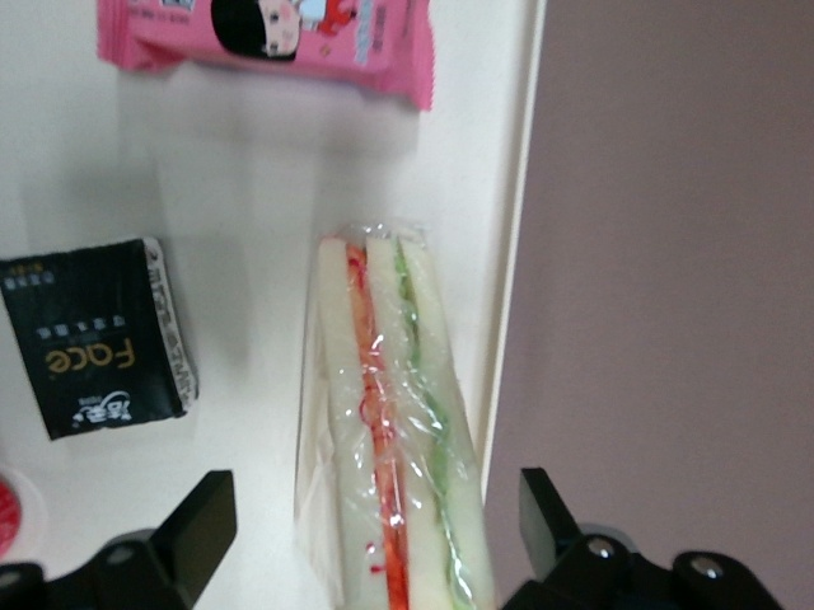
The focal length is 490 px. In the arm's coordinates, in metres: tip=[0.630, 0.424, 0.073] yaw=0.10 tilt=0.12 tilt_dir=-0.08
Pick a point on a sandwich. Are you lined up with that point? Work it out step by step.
Sandwich: at (387, 445)
Going straight down, the gripper lands at: (381, 472)
Error right in the picture ≈ 0.002 m
Error up in the picture ≈ 0.007 m
Picture right, in the arm's axes = (cos(yaw), sin(yaw)) = (cos(0.10), sin(0.10)) = (0.995, 0.100)
Picture up, in the arm's axes = (-sin(yaw), cos(yaw)) = (-0.100, 0.995)
Move = error right · picture right + error up · picture up = 0.002 · (0.995, 0.100) + 0.007 · (-0.100, 0.995) = (0.001, 0.007) m
Target = tip + move = (0.630, 0.424) + (0.001, 0.007) = (0.631, 0.431) m
Length of the move = √(0.001² + 0.007²) = 0.007 m
Lined up (within 0.02 m)? 0.007 < 0.02, so yes
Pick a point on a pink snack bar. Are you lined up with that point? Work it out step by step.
Pink snack bar: at (272, 37)
Going straight down, the gripper lands at: (381, 472)
Error right in the picture ≈ -0.032 m
Error up in the picture ≈ 0.142 m
Picture right, in the arm's axes = (cos(yaw), sin(yaw)) = (cos(0.10), sin(0.10)) = (0.995, 0.100)
Picture up, in the arm's axes = (-sin(yaw), cos(yaw)) = (-0.100, 0.995)
Move = error right · picture right + error up · picture up = -0.032 · (0.995, 0.100) + 0.142 · (-0.100, 0.995) = (-0.046, 0.138) m
Target = tip + move = (0.630, 0.424) + (-0.046, 0.138) = (0.584, 0.562) m
Length of the move = √((-0.046)² + 0.138²) = 0.145 m
Lined up (within 0.02 m)? 0.145 ≥ 0.02, so no
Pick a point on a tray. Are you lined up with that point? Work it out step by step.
Tray: at (267, 191)
Going straight down, the gripper lands at: (381, 472)
Error right in the picture ≈ -0.043 m
Error up in the picture ≈ 0.094 m
Picture right, in the arm's axes = (cos(yaw), sin(yaw)) = (cos(0.10), sin(0.10)) = (0.995, 0.100)
Picture up, in the arm's axes = (-sin(yaw), cos(yaw)) = (-0.100, 0.995)
Move = error right · picture right + error up · picture up = -0.043 · (0.995, 0.100) + 0.094 · (-0.100, 0.995) = (-0.052, 0.089) m
Target = tip + move = (0.630, 0.424) + (-0.052, 0.089) = (0.578, 0.513) m
Length of the move = √((-0.052)² + 0.089²) = 0.103 m
Lined up (within 0.02 m)? 0.103 ≥ 0.02, so no
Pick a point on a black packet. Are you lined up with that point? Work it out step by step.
Black packet: at (102, 336)
Going straight down, the gripper lands at: (381, 472)
Error right in the picture ≈ -0.102 m
Error up in the picture ≈ 0.039 m
Picture right, in the arm's axes = (cos(yaw), sin(yaw)) = (cos(0.10), sin(0.10)) = (0.995, 0.100)
Picture up, in the arm's axes = (-sin(yaw), cos(yaw)) = (-0.100, 0.995)
Move = error right · picture right + error up · picture up = -0.102 · (0.995, 0.100) + 0.039 · (-0.100, 0.995) = (-0.105, 0.029) m
Target = tip + move = (0.630, 0.424) + (-0.105, 0.029) = (0.525, 0.453) m
Length of the move = √((-0.105)² + 0.029²) = 0.109 m
Lined up (within 0.02 m)? 0.109 ≥ 0.02, so no
